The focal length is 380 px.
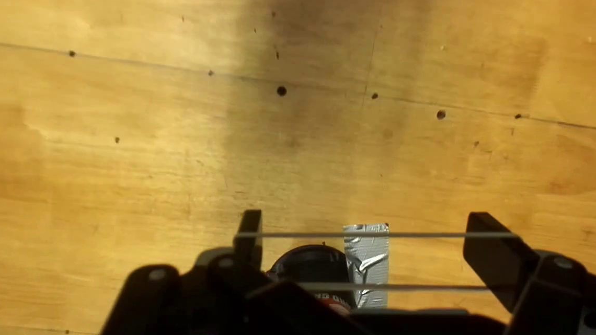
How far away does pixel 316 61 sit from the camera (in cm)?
36.2

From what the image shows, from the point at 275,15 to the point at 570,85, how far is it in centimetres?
29.2

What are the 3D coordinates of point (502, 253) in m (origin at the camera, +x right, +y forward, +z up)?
(0.070, 0.131, -0.029)

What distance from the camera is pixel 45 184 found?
384 millimetres

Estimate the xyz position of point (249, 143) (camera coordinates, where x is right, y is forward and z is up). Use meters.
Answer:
(-0.049, 0.381, 0.023)

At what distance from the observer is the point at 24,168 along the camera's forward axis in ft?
1.243

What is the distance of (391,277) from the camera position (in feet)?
1.399

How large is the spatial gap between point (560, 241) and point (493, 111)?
17.2cm

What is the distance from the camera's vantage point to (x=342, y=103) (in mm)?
374

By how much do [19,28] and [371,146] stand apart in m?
0.345

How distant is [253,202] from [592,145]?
0.350 meters

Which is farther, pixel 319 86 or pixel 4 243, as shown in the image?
pixel 4 243

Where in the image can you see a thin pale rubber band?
(416,235)

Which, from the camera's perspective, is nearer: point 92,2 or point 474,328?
point 474,328

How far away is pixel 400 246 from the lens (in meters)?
0.417

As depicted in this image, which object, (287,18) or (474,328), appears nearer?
(474,328)

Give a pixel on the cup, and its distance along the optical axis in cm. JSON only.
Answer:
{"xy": [312, 266], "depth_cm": 39.8}

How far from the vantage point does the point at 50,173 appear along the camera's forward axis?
38.1cm

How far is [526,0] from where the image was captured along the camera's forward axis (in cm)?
35.3
